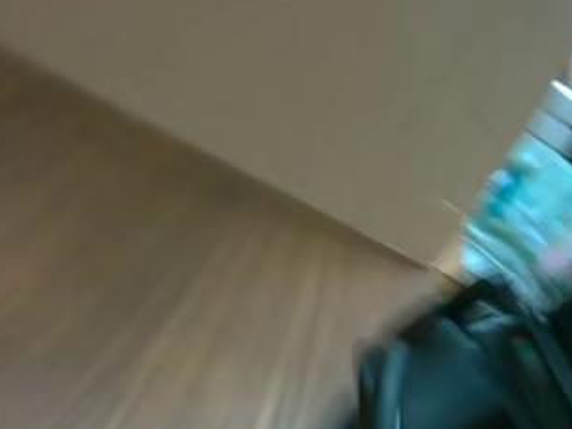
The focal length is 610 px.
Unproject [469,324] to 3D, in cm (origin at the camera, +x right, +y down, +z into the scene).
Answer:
(5.4, 3.2, 17.3)

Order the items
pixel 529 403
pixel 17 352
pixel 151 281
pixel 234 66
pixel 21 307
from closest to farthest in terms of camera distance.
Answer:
1. pixel 529 403
2. pixel 17 352
3. pixel 21 307
4. pixel 151 281
5. pixel 234 66

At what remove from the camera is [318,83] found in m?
0.782

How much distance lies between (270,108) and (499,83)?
0.962 ft

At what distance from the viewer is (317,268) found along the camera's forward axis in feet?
2.490

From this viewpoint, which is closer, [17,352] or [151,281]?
[17,352]

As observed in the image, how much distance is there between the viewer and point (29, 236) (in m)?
0.618

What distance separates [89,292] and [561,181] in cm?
213.2

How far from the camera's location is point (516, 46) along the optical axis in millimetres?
700

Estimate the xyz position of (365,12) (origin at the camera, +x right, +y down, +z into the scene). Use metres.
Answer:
(0.096, -0.238, 0.728)

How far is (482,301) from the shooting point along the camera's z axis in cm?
18.7

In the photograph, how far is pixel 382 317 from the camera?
0.735 metres

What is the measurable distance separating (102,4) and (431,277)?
553 mm

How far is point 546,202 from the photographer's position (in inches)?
92.64

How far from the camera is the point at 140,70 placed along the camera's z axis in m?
0.833

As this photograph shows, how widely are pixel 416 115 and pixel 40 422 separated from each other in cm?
53.5

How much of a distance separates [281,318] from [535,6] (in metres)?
0.454

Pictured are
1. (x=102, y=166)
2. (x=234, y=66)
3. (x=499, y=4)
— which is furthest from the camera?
(x=234, y=66)

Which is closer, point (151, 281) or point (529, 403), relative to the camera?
point (529, 403)

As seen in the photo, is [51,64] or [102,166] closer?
[102,166]

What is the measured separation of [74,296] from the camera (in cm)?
58.1

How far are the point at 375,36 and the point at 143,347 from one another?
0.442 m

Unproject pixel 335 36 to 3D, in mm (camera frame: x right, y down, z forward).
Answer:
(63, -214, 751)
